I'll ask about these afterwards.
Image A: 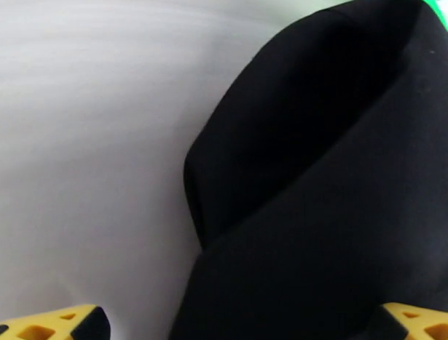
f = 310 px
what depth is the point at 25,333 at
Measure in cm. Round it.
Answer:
6 cm
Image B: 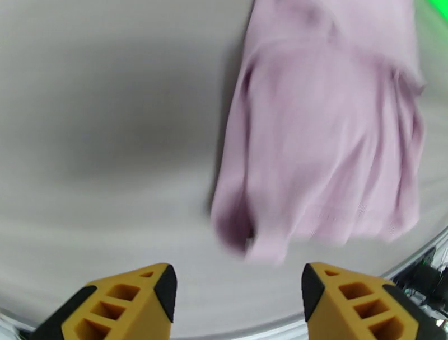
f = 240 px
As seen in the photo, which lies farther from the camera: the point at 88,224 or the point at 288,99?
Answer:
the point at 288,99
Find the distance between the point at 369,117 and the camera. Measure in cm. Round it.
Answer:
20 cm
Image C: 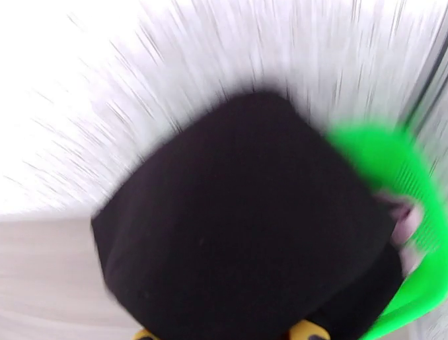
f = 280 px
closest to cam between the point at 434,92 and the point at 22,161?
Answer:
the point at 434,92
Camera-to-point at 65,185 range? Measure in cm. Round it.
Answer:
39 cm
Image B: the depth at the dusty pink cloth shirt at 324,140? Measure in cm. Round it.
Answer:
19 cm
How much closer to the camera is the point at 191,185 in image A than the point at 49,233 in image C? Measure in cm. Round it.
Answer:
27 cm
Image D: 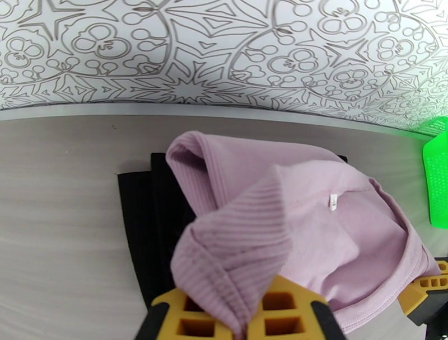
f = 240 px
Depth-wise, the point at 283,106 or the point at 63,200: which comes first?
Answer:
the point at 63,200
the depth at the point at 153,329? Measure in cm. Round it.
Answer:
5 cm
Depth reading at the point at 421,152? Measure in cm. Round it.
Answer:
42 cm
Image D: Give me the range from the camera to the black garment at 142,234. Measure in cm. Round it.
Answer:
18 cm
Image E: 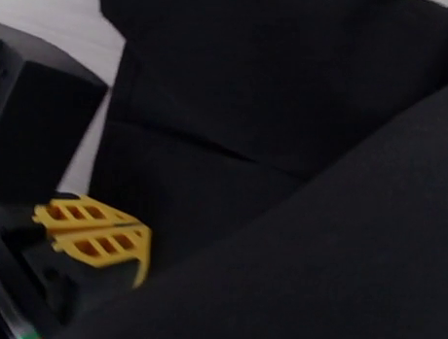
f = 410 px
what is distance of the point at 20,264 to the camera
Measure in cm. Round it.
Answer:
13 cm
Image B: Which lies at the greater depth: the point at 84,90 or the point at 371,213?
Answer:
the point at 371,213
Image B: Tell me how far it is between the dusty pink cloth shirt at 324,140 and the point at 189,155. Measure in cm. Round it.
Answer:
11 cm
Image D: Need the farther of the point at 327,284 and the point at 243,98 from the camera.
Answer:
the point at 243,98
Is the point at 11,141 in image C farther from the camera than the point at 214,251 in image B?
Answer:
yes
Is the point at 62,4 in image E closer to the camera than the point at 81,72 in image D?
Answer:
no
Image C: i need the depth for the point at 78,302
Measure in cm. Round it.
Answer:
34 cm
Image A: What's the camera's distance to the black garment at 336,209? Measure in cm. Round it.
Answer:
9 cm
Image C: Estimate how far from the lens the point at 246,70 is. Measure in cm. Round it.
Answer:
26 cm
